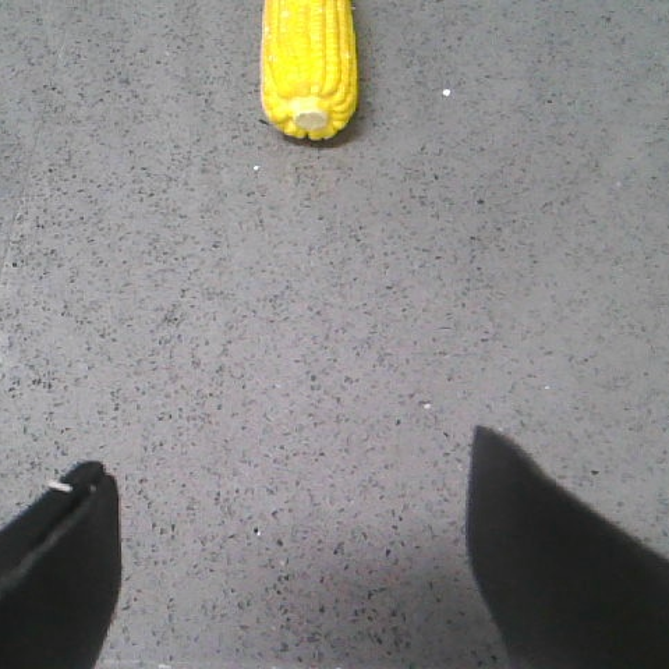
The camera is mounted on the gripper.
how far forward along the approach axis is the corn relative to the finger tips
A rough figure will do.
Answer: about 28 cm
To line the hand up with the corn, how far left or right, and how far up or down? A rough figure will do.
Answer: 1 cm right / 8 cm up
